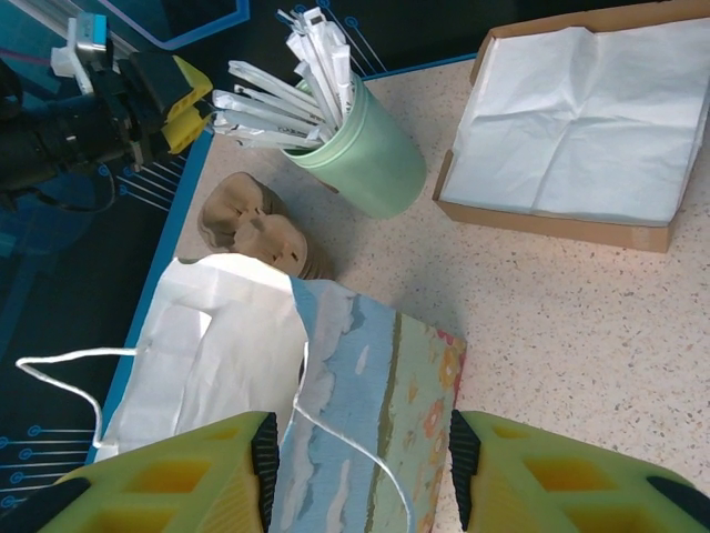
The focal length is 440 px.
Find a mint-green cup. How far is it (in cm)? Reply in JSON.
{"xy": [371, 160], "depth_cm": 45.1}
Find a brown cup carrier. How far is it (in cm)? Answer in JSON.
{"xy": [274, 239], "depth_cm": 54.4}
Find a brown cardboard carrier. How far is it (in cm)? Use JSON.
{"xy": [641, 238], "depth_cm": 35.4}
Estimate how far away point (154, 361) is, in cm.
30.7
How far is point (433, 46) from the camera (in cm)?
57.4
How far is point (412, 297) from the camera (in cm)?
49.1
